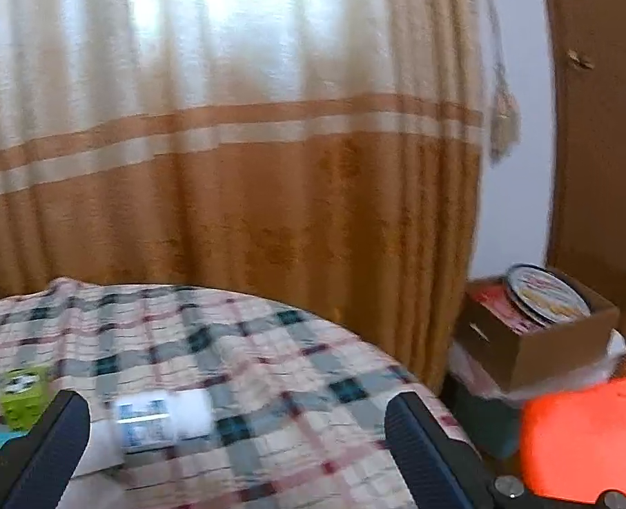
<question>Between the plaid worktop at (266, 495) and the curtain at (93, 115), how far is it?</question>
<answer>About 53 cm.</answer>
<question>How far into the scene is the plaid worktop at (266, 495), counting from the camera?</question>
<answer>Depth: 19 cm.</answer>
<question>Camera distance of the curtain at (93, 115)?</question>
<answer>About 51 cm.</answer>
<question>Depth check: which is nearer the camera, pixel (464, 497) or pixel (466, 4)?</question>
<answer>I'd say pixel (464, 497).</answer>
<question>Which one is more in the foreground, pixel (470, 177) or pixel (265, 506)?</question>
<answer>Pixel (265, 506), I think.</answer>
<question>At what distance from the camera does pixel (246, 18) appear?</question>
<answer>61 cm, roughly.</answer>
<question>If you stretched a string from pixel (470, 177) straight to pixel (265, 506), how long would it be?</question>
<answer>~73 cm</answer>
